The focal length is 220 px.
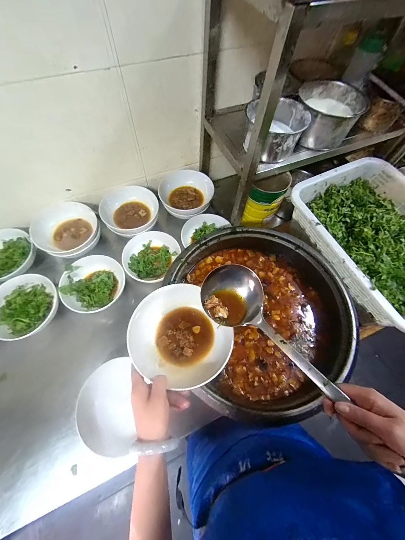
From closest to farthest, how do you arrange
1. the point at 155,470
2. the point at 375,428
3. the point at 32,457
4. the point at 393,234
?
the point at 375,428, the point at 155,470, the point at 32,457, the point at 393,234

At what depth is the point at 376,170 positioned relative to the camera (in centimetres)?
70.5

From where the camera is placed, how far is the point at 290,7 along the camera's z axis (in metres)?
0.294

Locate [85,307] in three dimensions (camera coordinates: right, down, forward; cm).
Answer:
(-33.9, 10.9, 62.9)

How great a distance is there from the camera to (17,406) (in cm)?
55.9

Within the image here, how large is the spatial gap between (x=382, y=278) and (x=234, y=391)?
0.532 m

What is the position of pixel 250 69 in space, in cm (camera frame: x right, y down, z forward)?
(14.0, -58.8, 63.6)

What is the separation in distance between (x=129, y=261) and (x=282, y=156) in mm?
535

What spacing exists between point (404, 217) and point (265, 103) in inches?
24.33

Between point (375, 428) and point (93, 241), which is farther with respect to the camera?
point (93, 241)

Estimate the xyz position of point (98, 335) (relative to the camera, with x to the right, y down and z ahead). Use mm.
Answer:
(-336, 211, 697)

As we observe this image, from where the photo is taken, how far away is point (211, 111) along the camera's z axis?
0.630 metres

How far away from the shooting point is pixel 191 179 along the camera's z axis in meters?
0.769

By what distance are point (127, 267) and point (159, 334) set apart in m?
0.317

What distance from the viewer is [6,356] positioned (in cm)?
61.0

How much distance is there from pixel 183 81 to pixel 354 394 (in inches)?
30.15

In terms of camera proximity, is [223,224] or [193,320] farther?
[223,224]

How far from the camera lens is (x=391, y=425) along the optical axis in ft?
0.855

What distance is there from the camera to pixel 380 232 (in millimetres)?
652

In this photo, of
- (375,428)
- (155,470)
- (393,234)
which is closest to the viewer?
(375,428)

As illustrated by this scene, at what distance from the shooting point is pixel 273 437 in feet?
1.272

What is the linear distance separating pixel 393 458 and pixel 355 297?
418mm

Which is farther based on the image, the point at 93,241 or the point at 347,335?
the point at 93,241
